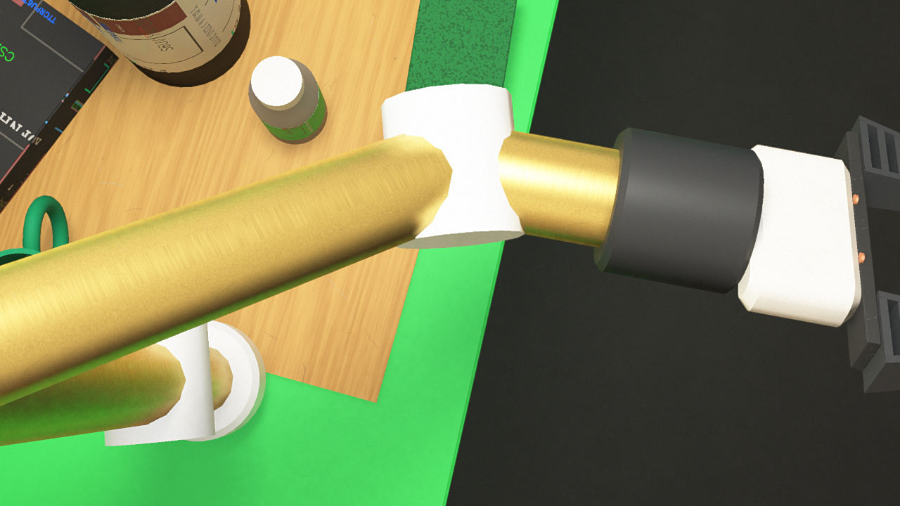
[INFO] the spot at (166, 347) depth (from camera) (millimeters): 623
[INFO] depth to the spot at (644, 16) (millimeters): 1607
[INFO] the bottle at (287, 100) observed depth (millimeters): 713
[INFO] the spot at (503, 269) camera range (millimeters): 1573
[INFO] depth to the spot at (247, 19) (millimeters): 796
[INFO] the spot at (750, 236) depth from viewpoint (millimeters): 502
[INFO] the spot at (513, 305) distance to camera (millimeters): 1568
